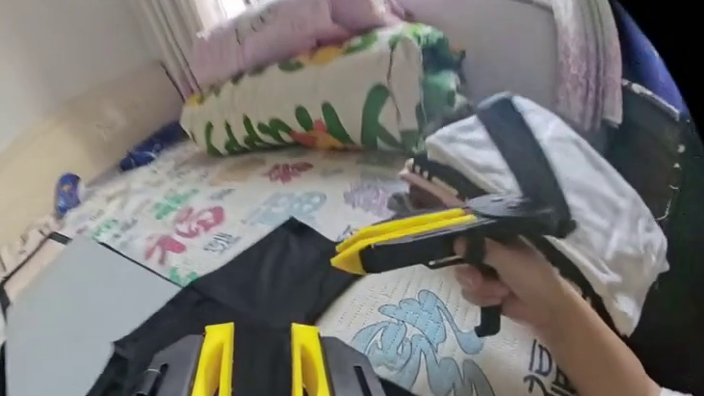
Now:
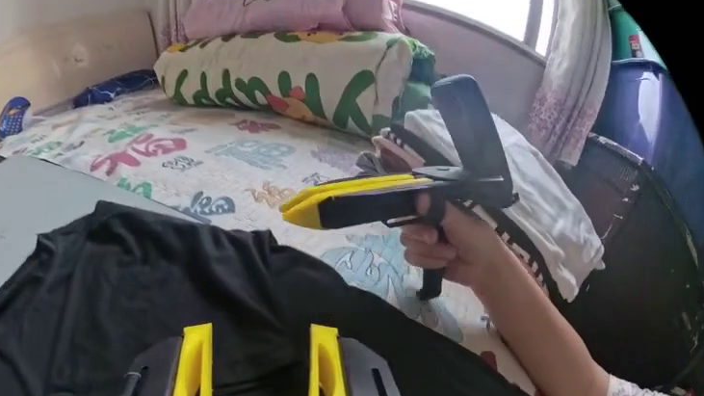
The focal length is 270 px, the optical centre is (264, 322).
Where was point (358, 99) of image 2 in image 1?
[380, 118]
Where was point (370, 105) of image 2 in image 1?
[393, 121]
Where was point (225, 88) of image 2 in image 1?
[250, 133]
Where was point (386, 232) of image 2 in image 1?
[422, 291]
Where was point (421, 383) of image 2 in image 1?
out of view
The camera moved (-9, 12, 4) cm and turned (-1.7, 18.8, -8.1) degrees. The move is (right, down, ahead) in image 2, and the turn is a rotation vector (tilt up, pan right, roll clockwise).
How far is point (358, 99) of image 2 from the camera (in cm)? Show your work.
Match in image 1: (380, 118)
Lens distortion: too large to triangulate
Depth: about 63.8 cm
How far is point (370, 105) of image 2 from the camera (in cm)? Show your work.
Match in image 1: (393, 121)
Lens distortion: too large to triangulate
Depth: about 63.4 cm
